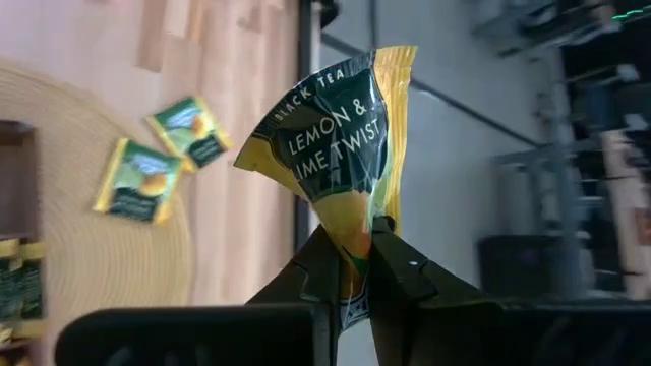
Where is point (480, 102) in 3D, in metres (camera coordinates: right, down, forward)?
(1.346, -0.667, 2.823)

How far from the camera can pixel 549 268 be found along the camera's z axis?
82.18 inches

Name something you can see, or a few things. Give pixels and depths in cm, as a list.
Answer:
- yellow-green tea sachet [336,132]: 8.3 cm

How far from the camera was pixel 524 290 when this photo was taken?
86.91 inches

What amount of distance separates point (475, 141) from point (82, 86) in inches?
109.78

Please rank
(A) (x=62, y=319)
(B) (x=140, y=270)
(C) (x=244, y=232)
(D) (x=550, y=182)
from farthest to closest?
(D) (x=550, y=182) > (C) (x=244, y=232) > (B) (x=140, y=270) > (A) (x=62, y=319)

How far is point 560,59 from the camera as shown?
3.965 metres

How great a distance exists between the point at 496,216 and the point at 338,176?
3.039 metres

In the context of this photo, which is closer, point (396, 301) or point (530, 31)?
point (396, 301)

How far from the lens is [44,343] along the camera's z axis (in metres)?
0.278

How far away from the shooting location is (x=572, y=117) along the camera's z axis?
3669mm

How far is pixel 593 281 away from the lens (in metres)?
2.150

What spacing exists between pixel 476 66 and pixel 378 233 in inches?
127.74

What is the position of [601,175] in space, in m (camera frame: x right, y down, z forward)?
(1.892, -0.031, 2.226)

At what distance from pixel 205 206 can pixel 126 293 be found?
0.380 feet

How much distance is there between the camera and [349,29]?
1.895 metres

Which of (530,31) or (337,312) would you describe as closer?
(337,312)

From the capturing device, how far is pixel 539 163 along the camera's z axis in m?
2.639
